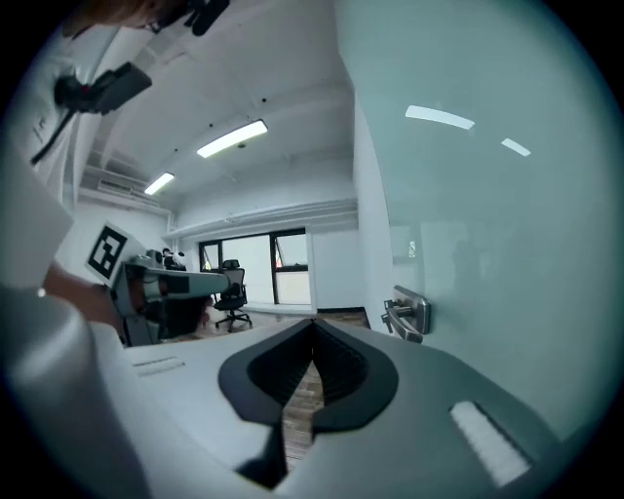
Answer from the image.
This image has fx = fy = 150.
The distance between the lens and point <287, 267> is 3.24 m.
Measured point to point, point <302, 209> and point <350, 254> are 1.24 m apart.
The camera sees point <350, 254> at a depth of 2.76 m.
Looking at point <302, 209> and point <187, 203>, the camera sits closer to point <302, 209>.
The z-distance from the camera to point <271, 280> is 3.29 m.
